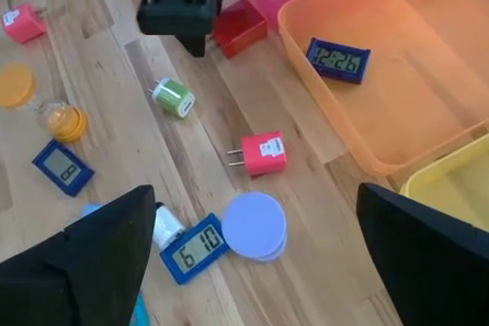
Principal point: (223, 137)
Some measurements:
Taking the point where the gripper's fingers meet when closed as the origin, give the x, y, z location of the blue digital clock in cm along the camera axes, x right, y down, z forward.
(-4.0, 8.5, 21.6)
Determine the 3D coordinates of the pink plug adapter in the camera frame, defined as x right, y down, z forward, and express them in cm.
(3.1, 1.7, 32.5)
